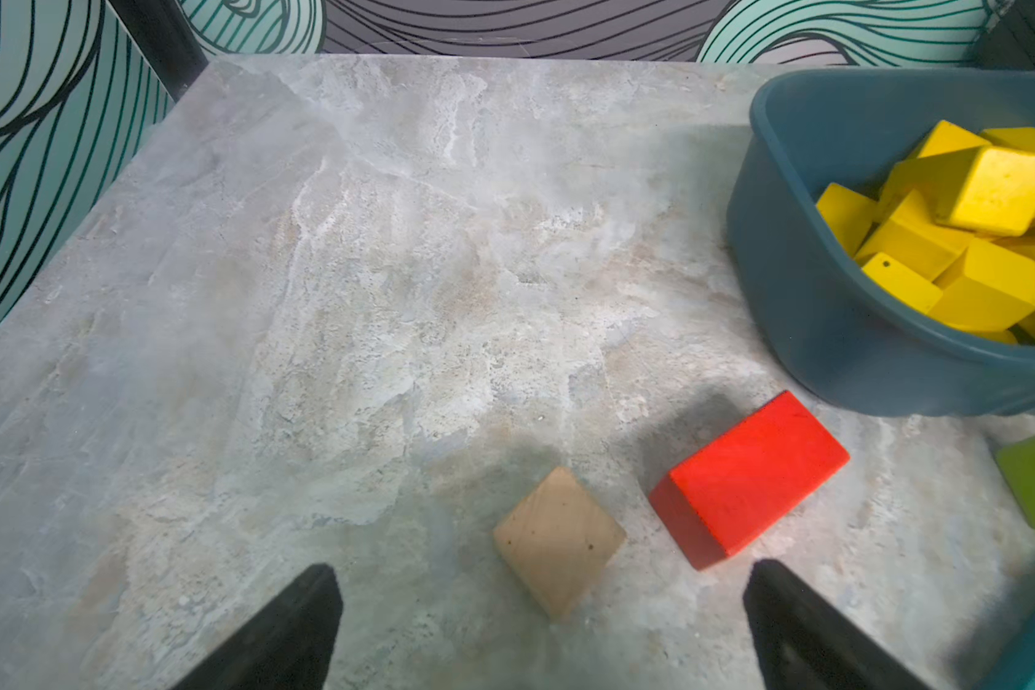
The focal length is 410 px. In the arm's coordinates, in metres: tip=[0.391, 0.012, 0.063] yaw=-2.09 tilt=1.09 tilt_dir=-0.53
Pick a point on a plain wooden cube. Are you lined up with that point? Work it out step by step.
Plain wooden cube: pixel (557, 540)
Going straight down, the gripper lands at: (542, 583)
Error right in the image: about 0.004 m
Error up in the image: about 0.011 m
Image right, in the arm's axes = (cos(yaw), sin(yaw)) = (cos(-2.09), sin(-2.09)) = (-0.496, -0.868)
Image up, in the arm's axes = (-sin(yaw), cos(yaw)) = (0.868, -0.496)
Move = error right * image right + error up * image up = 0.004 * (-0.496, -0.868) + 0.011 * (0.868, -0.496) = (0.008, -0.009) m
Target = tip + move = (0.391, 0.012) + (0.008, -0.009) = (0.399, 0.003) m
Distance to move = sqrt(0.008^2 + (-0.009)^2) = 0.012 m
Lined up (within 0.02 m)? 0.012 < 0.02, so yes
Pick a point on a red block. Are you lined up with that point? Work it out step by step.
Red block: pixel (749, 475)
Going straight down, the gripper lands at: (542, 583)
Error right in the image: about 0.065 m
Error up in the image: about 0.028 m
Image right, in the arm's axes = (cos(yaw), sin(yaw)) = (cos(-2.09), sin(-2.09)) = (-0.496, -0.868)
Image up, in the arm's axes = (-sin(yaw), cos(yaw)) = (0.868, -0.496)
Move = error right * image right + error up * image up = 0.065 * (-0.496, -0.868) + 0.028 * (0.868, -0.496) = (-0.008, -0.070) m
Target = tip + move = (0.391, 0.012) + (-0.008, -0.070) = (0.383, -0.058) m
Distance to move = sqrt((-0.008)^2 + (-0.070)^2) = 0.070 m
Lined up (within 0.02 m)? 0.070 >= 0.02, so no
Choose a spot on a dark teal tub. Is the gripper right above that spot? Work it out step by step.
Dark teal tub: pixel (791, 270)
Going straight down, the gripper lands at: (542, 583)
Error right in the image: about 0.097 m
Error up in the image: about 0.098 m
Image right, in the arm's axes = (cos(yaw), sin(yaw)) = (cos(-2.09), sin(-2.09)) = (-0.496, -0.868)
Image up, in the arm's axes = (-sin(yaw), cos(yaw)) = (0.868, -0.496)
Move = error right * image right + error up * image up = 0.097 * (-0.496, -0.868) + 0.098 * (0.868, -0.496) = (0.037, -0.133) m
Target = tip + move = (0.391, 0.012) + (0.037, -0.133) = (0.428, -0.121) m
Distance to move = sqrt(0.037^2 + (-0.133)^2) = 0.138 m
Lined up (within 0.02 m)? 0.138 >= 0.02, so no
